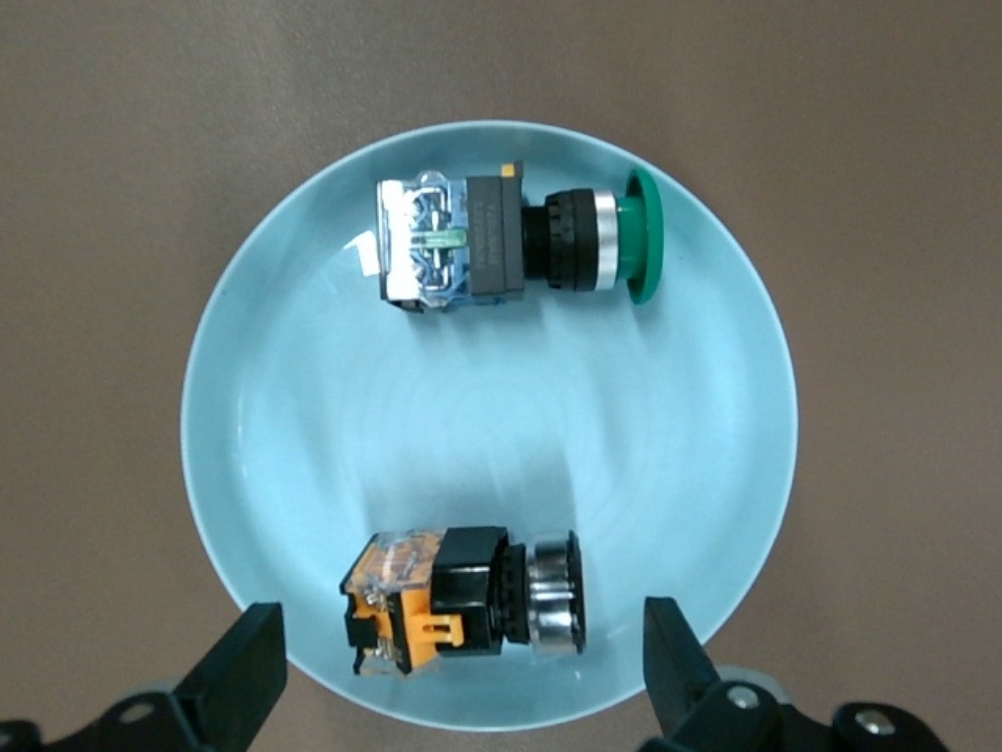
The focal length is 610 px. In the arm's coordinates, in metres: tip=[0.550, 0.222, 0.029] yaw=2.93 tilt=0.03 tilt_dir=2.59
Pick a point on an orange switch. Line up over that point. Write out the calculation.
Orange switch: at (462, 602)
Where the gripper would land: (468, 609)
Gap right in the picture ≈ -0.001 m
Gap up in the picture ≈ 0.002 m
Picture right, in the arm's axes = (cos(yaw), sin(yaw)) = (cos(2.93), sin(2.93)) = (-0.978, 0.210)
Picture up, in the arm's axes = (-sin(yaw), cos(yaw)) = (-0.210, -0.978)
Move = gap right * picture right + gap up * picture up = -0.001 * (-0.978, 0.210) + 0.002 * (-0.210, -0.978) = (0.001, -0.002) m
Goal = tip + move = (0.550, 0.222) + (0.001, -0.002) = (0.551, 0.220) m
Distance to move = sqrt(0.001^2 + (-0.002)^2) = 0.002 m
Lined up to begin with (within 0.02 m)? 0.002 < 0.02, so yes
